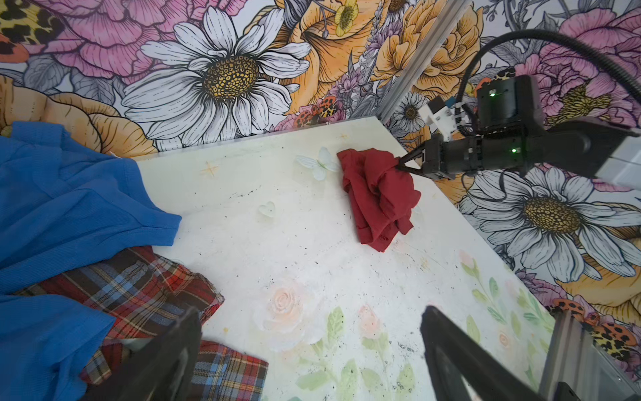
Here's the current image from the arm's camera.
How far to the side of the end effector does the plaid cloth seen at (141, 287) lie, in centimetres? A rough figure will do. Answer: 21 cm left
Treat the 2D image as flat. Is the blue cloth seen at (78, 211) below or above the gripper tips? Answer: above
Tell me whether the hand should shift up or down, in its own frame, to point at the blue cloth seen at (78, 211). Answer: down
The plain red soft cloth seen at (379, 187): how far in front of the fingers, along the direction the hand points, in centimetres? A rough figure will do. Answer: 37 cm
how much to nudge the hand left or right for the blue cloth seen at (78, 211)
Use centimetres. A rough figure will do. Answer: 27 cm left
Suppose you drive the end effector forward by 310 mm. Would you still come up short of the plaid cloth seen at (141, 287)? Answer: nope
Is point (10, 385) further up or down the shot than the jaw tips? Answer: down
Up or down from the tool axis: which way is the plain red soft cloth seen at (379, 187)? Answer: down
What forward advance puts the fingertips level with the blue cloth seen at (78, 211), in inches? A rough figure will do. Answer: 7 in
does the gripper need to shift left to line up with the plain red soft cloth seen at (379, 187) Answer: nope
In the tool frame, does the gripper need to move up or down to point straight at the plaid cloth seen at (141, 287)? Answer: down
